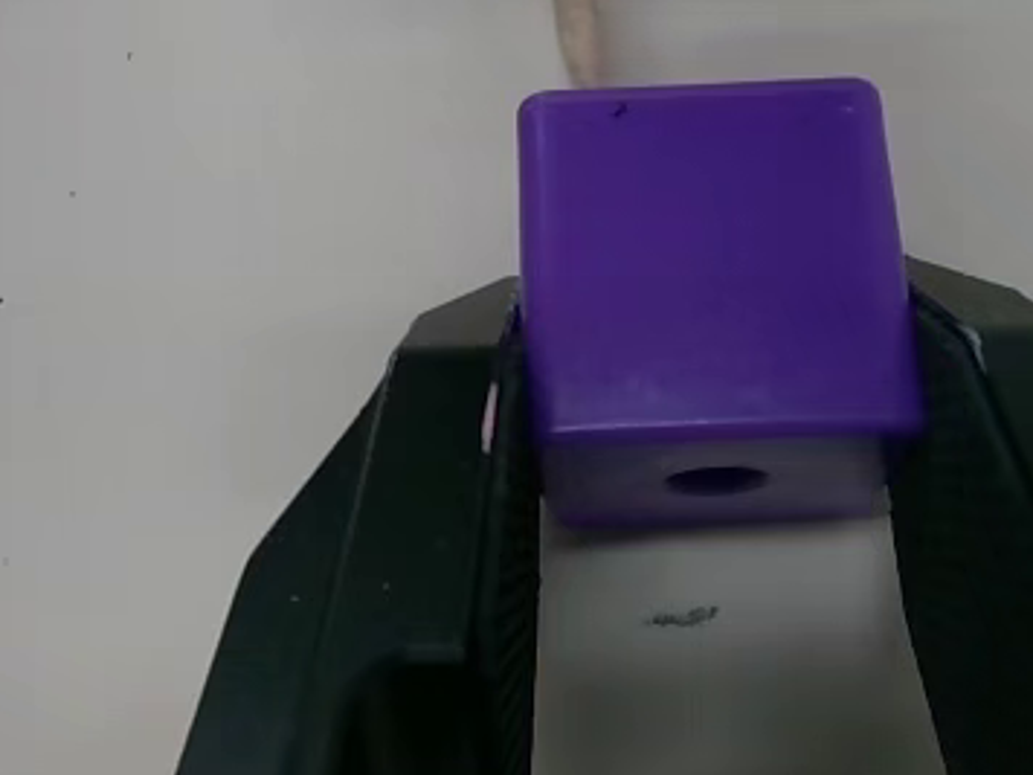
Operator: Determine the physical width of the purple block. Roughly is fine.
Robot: 1 inch
